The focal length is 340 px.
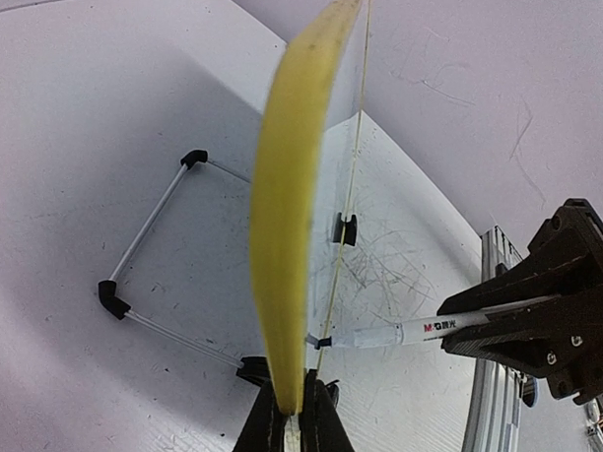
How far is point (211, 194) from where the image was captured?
274 millimetres

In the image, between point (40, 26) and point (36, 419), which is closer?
point (36, 419)

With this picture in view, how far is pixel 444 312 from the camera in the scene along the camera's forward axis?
0.14 metres

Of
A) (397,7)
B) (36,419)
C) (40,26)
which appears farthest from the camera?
(397,7)

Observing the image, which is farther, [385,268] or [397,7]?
[397,7]

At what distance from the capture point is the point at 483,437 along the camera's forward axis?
0.28 m

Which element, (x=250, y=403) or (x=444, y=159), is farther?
(x=444, y=159)

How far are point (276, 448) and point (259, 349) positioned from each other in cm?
16.8

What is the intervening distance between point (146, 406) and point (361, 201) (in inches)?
12.49

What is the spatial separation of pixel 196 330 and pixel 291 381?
16.2cm

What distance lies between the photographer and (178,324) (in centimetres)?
20.1

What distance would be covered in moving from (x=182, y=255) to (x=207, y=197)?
0.06 meters

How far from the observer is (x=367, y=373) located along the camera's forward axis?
10.41 inches

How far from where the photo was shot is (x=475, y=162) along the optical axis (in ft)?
1.81

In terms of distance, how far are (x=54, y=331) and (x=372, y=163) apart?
0.43 metres

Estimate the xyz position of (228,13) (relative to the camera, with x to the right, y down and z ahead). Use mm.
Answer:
(-129, -376, 502)

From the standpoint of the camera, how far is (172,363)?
18.4 cm

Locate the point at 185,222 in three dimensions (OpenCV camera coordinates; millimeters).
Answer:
(-88, -3, 245)

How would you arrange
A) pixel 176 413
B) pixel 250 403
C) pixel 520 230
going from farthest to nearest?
1. pixel 520 230
2. pixel 250 403
3. pixel 176 413

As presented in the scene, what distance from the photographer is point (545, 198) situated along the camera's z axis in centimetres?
51.7

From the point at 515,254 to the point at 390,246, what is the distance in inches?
15.11

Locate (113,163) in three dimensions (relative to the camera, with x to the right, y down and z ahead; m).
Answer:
(-0.147, -0.048, 0.232)

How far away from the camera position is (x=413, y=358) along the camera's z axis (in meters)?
0.30
